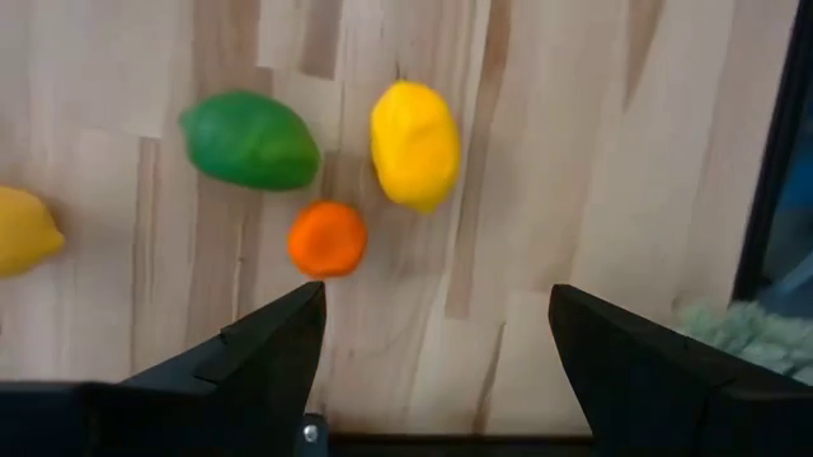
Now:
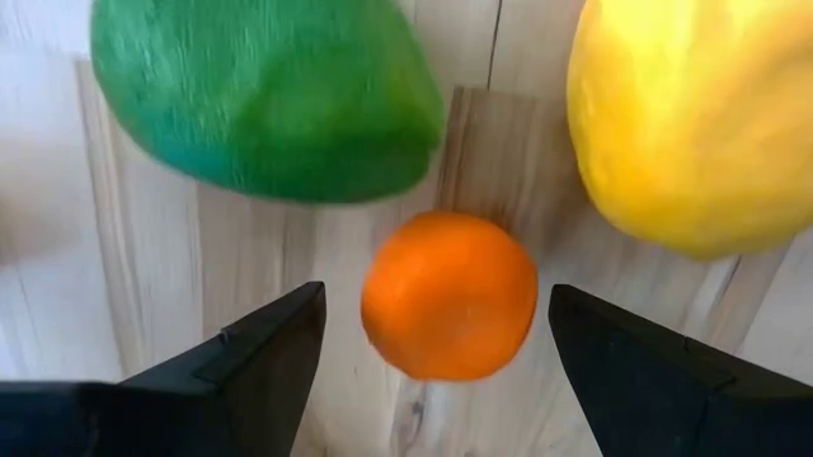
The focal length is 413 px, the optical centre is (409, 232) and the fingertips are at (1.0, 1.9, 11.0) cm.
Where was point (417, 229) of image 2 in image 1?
[313, 204]
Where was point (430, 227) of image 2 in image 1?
[318, 202]
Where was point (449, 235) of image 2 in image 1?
[325, 208]
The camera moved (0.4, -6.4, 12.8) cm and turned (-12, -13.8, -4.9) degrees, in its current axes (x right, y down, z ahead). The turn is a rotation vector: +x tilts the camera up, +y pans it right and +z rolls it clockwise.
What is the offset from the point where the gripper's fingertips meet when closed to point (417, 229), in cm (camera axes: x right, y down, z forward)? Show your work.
Match in image 1: (313, 204)
Lens distortion: small
Corrected for the turn = (313, 204) rotated by (12, 13.8, 4.9) degrees = (419, 112)
Parallax in y = 112 − 229 = -117 px
Pixels from centre = 112 − 232 = -120 px
Depth = (focal length × move down − pixels from centre × move ahead) ÷ parallax = (413 × (-6.4) − (-120) × 12.8) ÷ (-117) = (-2643.2 − (-1536)) ÷ (-117) = -1107.2 ÷ (-117) = 9.5 cm
Right of the camera = (x − centre x) × depth ÷ focal length = (417 − 409) × 9.5 ÷ 413 = 0.2 cm
Down from the camera = (y − centre y) × depth ÷ focal length = (229 − 232) × 9.5 ÷ 413 = -0.1 cm
From the fingertips = (right, down, depth) − fingertips = (0.2, -0.1, 9.5) − (1.0, 1.9, 11.0) = (-0.8, -2.0, -1.5) cm
Would closing now pinch that exact spot? no
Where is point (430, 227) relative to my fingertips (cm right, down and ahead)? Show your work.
Match in image 1: (318, 202)
Lens distortion: small
Corrected for the turn = (318, 202) rotated by (12, 13.8, 4.9) degrees = (424, 110)
Parallax in y = 110 − 227 = -117 px
Pixels from centre = 110 − 232 = -122 px
Depth = (focal length × move down − pixels from centre × move ahead) ÷ parallax = (413 × (-6.4) − (-122) × 12.8) ÷ (-117) = (-2643.2 − (-1561.6)) ÷ (-117) = -1081.6 ÷ (-117) = 9.2 cm
Right of the camera = (x − centre x) × depth ÷ focal length = (430 − 409) × 9.2 ÷ 413 = 0.5 cm
Down from the camera = (y − centre y) × depth ÷ focal length = (227 − 232) × 9.2 ÷ 413 = -0.1 cm
From the fingertips = (right, down, depth) − fingertips = (0.5, -0.1, 9.2) − (1.0, 1.9, 11.0) = (-0.5, -2.0, -1.8) cm
Would closing now pinch that exact spot? no
